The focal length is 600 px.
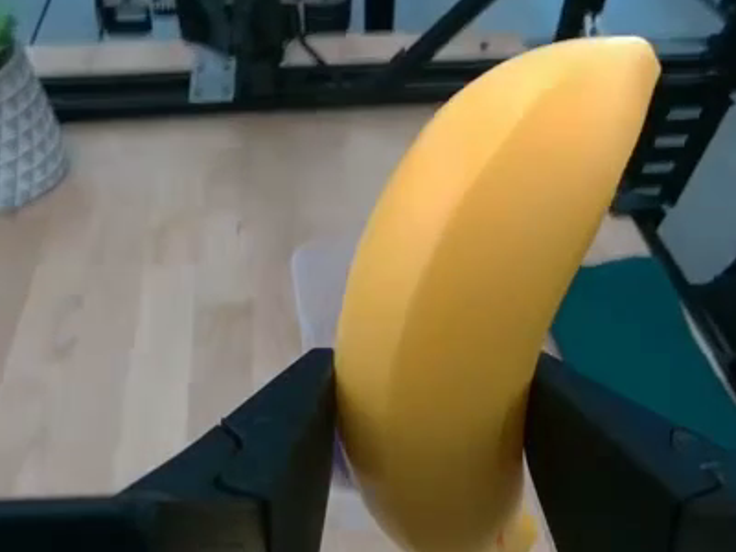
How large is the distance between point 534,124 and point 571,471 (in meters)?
0.050

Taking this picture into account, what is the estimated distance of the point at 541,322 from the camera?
0.093 metres

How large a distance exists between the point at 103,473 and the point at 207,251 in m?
0.212

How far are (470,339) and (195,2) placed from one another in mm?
391

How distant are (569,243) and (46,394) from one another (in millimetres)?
454

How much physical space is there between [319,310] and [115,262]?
0.192m

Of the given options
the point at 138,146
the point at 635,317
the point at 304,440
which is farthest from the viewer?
the point at 138,146

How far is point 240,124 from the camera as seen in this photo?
2.210ft

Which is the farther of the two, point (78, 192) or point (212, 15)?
point (78, 192)

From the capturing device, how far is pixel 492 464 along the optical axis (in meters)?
0.099

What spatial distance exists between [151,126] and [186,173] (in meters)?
0.099

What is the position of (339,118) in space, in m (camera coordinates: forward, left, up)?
(0.688, 0.033, 0.181)

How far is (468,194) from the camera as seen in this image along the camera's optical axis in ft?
0.274

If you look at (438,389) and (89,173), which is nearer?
(438,389)

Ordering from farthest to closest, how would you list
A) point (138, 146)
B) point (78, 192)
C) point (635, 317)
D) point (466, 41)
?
point (466, 41) → point (138, 146) → point (78, 192) → point (635, 317)

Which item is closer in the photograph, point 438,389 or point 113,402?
point 438,389

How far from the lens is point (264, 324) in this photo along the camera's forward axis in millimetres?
493

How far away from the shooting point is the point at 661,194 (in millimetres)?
848

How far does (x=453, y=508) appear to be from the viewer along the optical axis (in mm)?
102

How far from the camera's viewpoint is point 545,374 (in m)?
0.094

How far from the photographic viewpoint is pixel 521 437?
0.334 feet

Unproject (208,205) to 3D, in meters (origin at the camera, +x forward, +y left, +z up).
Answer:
(0.584, 0.155, 0.069)

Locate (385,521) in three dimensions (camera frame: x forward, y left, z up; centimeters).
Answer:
(10.4, -0.3, -4.3)
